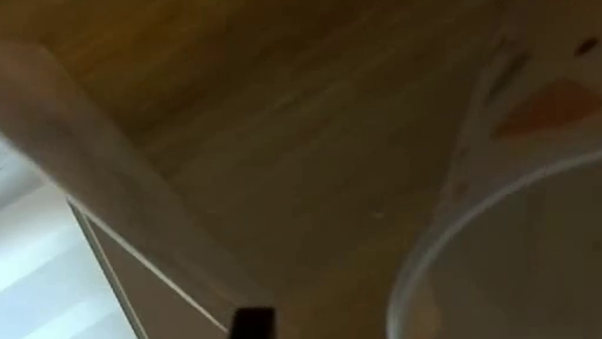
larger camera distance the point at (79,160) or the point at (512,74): the point at (79,160)
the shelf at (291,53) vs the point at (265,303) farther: the point at (265,303)
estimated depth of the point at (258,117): 20.3 cm
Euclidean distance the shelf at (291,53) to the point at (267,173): 4.2 cm
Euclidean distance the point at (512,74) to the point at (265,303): 15.0 cm
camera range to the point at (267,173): 22.4 cm
